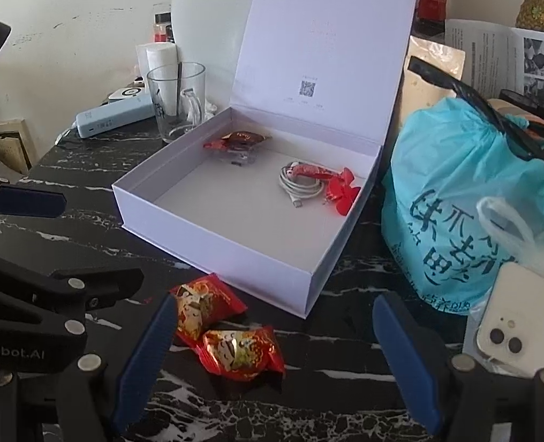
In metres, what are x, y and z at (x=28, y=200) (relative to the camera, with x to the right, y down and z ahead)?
(-0.150, -0.011, 0.162)

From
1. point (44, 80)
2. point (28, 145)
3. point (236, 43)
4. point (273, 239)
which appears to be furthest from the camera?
point (28, 145)

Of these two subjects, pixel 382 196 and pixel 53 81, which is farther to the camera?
pixel 53 81

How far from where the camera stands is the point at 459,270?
22.3 cm

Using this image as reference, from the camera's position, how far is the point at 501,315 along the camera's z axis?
157mm

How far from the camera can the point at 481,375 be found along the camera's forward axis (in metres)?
0.066

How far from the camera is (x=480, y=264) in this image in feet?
0.730

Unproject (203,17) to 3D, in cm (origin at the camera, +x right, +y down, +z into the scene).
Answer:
(-10.8, -31.7, 43.7)

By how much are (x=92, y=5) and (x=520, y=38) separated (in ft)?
2.981

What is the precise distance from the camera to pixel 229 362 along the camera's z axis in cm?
21.6

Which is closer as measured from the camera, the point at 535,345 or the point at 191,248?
the point at 535,345

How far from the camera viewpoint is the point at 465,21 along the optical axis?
0.387 metres

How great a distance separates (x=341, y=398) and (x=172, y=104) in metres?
0.411

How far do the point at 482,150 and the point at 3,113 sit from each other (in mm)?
1261

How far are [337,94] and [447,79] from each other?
0.185 metres

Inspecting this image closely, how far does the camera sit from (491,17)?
0.487m

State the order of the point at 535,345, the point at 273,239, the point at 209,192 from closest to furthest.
the point at 535,345, the point at 273,239, the point at 209,192

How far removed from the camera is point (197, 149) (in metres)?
0.417

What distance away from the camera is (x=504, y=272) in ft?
0.571

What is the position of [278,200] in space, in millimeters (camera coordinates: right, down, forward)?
(7, -24, 382)

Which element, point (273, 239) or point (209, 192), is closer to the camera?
point (273, 239)

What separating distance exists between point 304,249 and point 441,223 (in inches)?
5.81

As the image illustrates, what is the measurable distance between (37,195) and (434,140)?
28.7 centimetres
